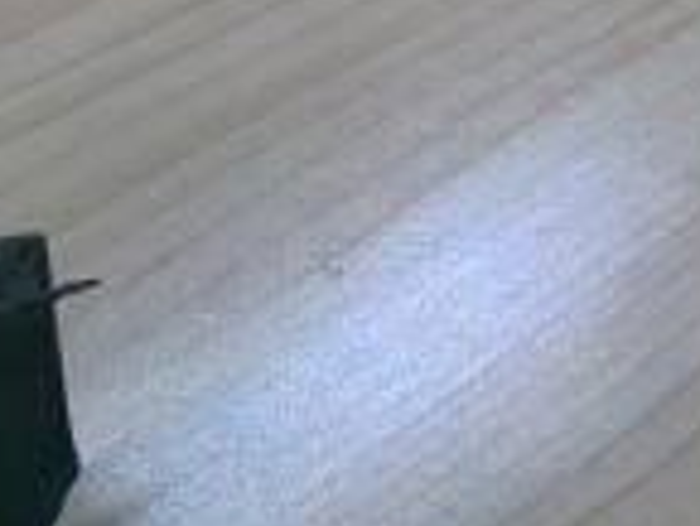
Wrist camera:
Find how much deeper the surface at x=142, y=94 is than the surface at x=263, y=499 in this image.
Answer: 0.030 m
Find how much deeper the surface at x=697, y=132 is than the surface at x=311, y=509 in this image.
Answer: 0.038 m
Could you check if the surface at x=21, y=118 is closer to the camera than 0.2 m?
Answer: yes
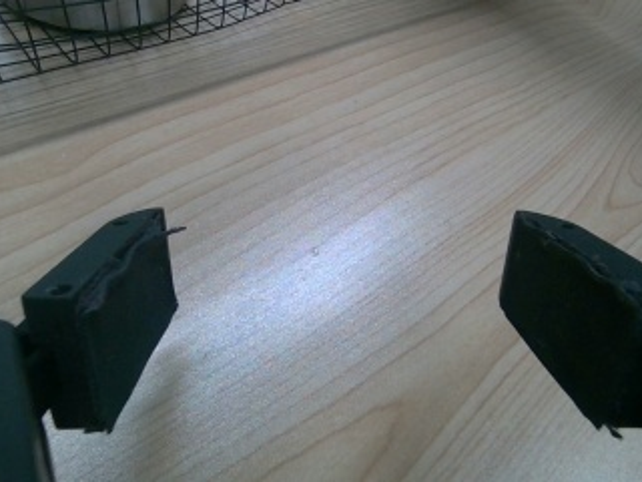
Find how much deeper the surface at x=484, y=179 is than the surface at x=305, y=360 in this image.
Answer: 0.061 m
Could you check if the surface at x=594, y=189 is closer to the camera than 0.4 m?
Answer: yes
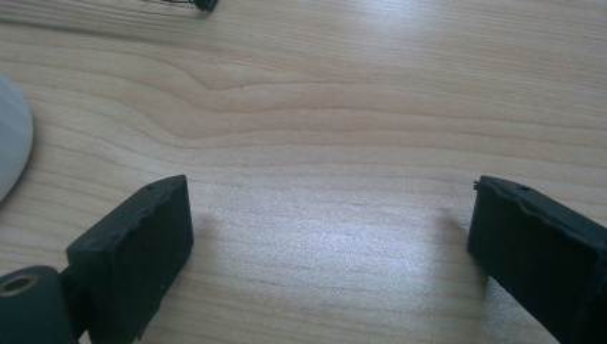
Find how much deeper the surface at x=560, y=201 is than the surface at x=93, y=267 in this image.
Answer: 0.049 m
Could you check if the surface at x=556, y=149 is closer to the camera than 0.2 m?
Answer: yes
